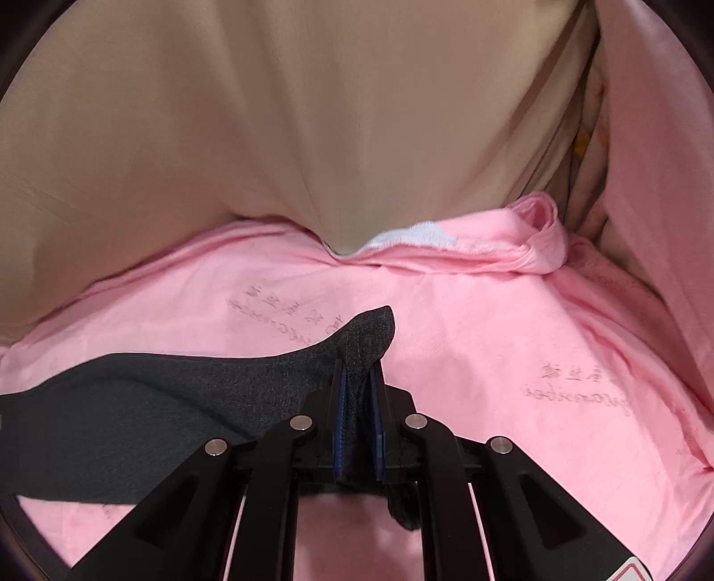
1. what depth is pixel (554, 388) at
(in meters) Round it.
0.14 meters.
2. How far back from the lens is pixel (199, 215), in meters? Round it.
0.24 meters.
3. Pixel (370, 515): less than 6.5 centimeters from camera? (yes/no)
No.
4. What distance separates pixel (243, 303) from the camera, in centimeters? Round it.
21 centimeters.
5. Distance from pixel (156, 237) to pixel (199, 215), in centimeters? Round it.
6 centimeters.
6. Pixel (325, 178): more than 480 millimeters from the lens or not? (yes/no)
No.
